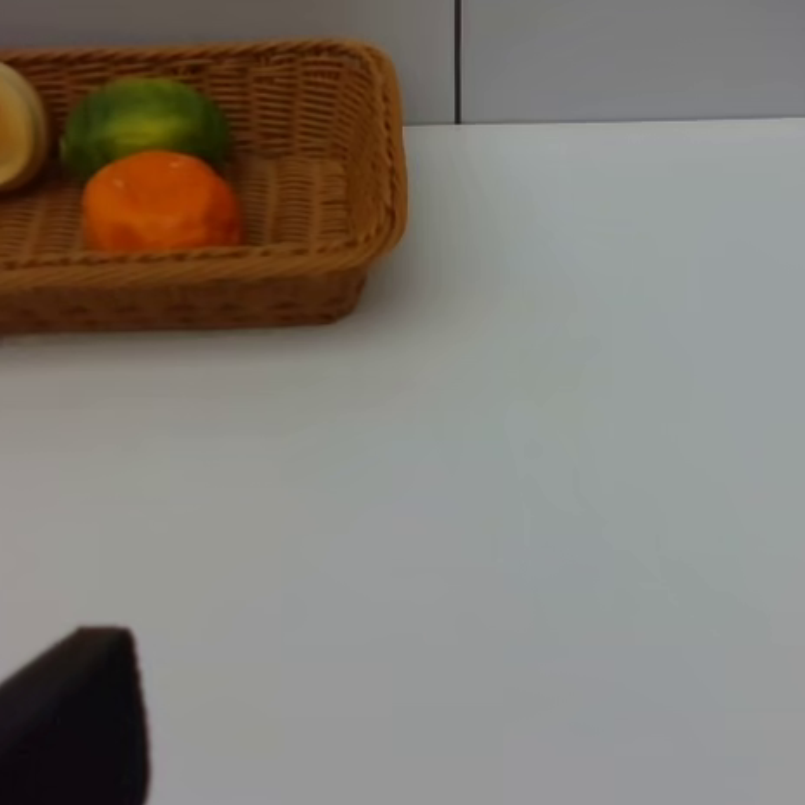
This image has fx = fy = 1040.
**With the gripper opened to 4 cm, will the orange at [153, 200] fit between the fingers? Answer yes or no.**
No.

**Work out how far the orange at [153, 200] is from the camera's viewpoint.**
50.2 cm.

